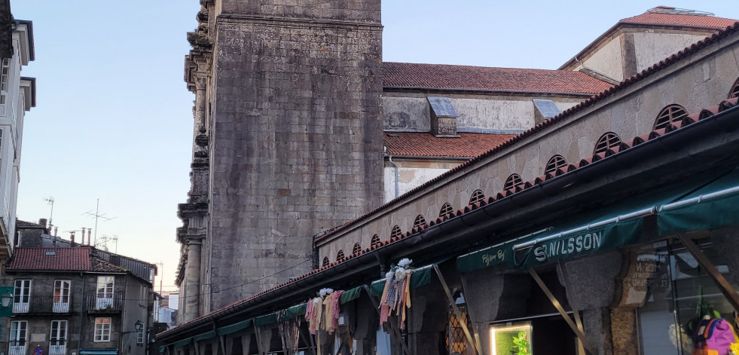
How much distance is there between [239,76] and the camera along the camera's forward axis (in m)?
33.9

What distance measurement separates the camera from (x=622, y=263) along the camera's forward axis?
9289mm

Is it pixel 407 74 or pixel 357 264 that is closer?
pixel 357 264

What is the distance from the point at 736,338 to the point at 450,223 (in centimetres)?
448

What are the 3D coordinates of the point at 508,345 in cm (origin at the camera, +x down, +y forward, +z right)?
(231, 1192, 192)

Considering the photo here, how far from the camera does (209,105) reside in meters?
43.5

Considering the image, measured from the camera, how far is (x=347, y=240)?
95.4 ft

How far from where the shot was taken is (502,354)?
470 inches

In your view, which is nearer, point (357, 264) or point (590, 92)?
point (357, 264)

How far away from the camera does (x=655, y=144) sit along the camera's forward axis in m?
8.02

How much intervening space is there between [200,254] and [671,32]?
2495 cm

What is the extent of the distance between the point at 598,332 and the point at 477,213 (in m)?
2.23

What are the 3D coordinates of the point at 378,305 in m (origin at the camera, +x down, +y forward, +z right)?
(2.28, 15.41, 0.16)

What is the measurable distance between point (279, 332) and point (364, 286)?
19.2 ft

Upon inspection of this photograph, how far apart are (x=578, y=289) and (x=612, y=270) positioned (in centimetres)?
73

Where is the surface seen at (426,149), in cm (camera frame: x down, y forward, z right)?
(-114, 3553, 235)

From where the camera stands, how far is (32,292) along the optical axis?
52438 millimetres

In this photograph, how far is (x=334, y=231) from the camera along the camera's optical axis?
30.8 m

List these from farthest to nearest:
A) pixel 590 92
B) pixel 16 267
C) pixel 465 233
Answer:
1. pixel 16 267
2. pixel 590 92
3. pixel 465 233

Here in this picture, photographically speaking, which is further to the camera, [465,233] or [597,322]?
[465,233]

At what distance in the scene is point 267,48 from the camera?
1348 inches

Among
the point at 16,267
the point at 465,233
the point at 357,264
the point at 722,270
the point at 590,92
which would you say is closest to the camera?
the point at 722,270

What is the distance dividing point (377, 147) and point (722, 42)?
21939 millimetres
